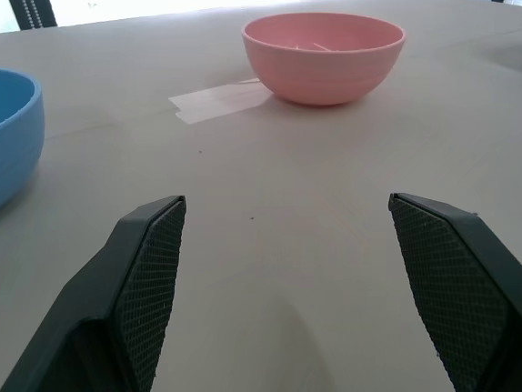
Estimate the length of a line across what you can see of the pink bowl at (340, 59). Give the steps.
Real size ≈ 12.0 cm
Endpoints: (249, 59), (396, 59)
Apparent size = 396 - 249 = 147 px
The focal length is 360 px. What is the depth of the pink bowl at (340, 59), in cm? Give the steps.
Depth = focal length × real size / apparent size = 360 × 12.0 / 147 = 29.4 cm
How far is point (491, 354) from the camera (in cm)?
6.2
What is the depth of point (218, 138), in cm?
27.2
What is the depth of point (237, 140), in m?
0.268
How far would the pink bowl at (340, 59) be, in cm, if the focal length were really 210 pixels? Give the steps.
Depth = focal length × real size / apparent size = 210 × 12.0 / 147 = 17.1 cm
